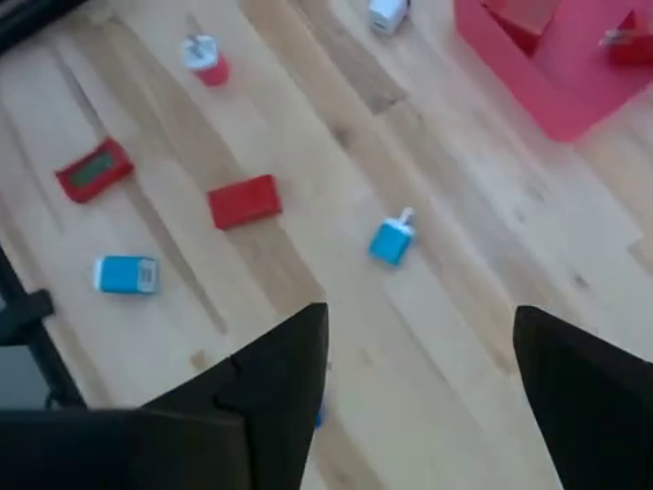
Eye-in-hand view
Locate the blue cube at <125, 274> first; is the red charger-like block at <524, 22> on its left or right side in the image?
Right
width of the blue cube at <125, 274> less than 7 cm? (yes/no)
Yes
in the photo, does the red charger-like block at <524, 22> have to go down or up to get to the blue cube at <125, 274>?
Down
